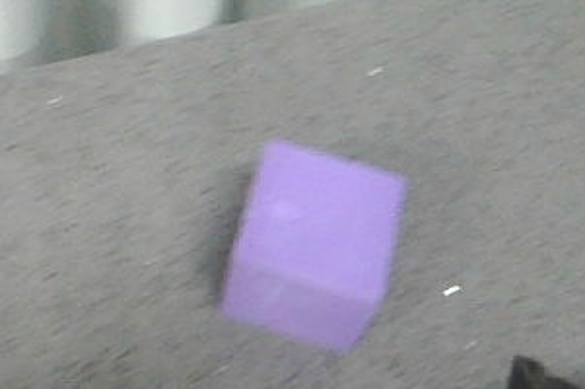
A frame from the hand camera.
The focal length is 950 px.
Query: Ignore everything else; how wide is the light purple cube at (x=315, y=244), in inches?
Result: About 2.4 in across.
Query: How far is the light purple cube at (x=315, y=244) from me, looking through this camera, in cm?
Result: Approximately 37.4 cm.
